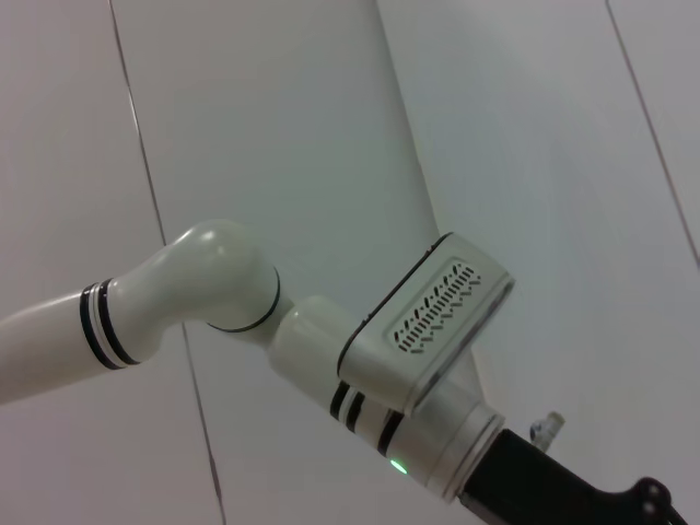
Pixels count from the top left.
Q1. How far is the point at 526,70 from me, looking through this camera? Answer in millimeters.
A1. 825 millimeters.

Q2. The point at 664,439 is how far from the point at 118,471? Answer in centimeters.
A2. 62.7 centimeters.

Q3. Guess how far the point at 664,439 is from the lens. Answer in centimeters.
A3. 74.8 centimeters.

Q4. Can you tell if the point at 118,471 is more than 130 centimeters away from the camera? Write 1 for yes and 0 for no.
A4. 0

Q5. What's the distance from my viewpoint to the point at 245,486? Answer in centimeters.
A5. 83.4 centimeters.

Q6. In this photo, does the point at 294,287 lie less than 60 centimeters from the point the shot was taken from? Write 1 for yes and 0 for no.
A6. 0

